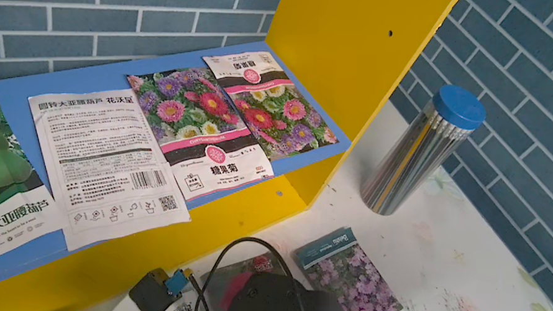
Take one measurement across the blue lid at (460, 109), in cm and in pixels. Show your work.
Actual span ≈ 6.5 cm
Endpoints: (440, 89), (477, 126)
Apparent span = √((477 − 440)² + (126 − 89)²) = 52 px
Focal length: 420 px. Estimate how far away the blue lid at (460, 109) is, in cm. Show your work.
Depth = focal length × actual span / apparent span = 420 × 6.5 / 52 = 52.5 cm
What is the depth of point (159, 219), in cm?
38.0
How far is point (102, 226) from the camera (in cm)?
35.9
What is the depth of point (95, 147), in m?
0.404
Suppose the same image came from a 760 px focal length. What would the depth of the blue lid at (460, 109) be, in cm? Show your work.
Depth = focal length × actual span / apparent span = 760 × 6.5 / 52 = 95.0 cm
